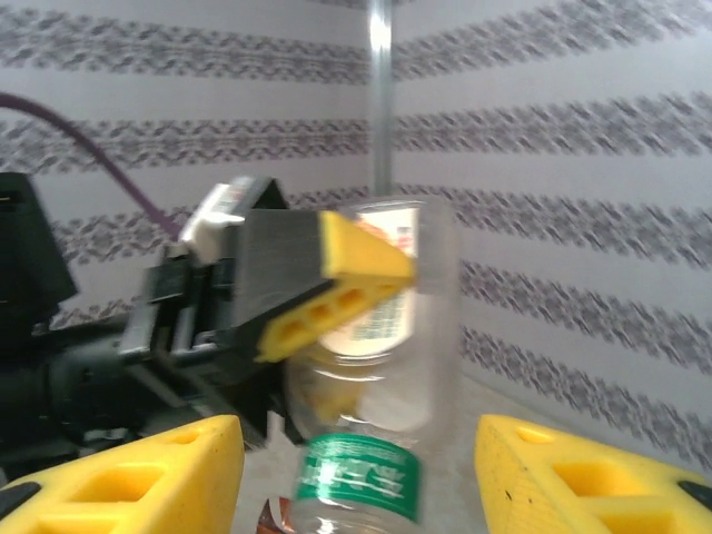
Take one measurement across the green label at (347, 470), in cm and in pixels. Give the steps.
True size ≈ 3.5 cm
Endpoints: (303, 462), (420, 484)
Apparent size = √((420 - 303)² + (484 - 462)²) = 119 px
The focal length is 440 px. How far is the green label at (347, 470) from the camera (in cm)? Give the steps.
Depth = focal length × true size / apparent size = 440 × 3.5 / 119 = 12.9 cm
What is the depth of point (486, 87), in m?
0.720
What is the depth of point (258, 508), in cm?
57.9
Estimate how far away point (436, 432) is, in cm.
14.4
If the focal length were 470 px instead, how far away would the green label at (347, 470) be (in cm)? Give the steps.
Depth = focal length × true size / apparent size = 470 × 3.5 / 119 = 13.8 cm
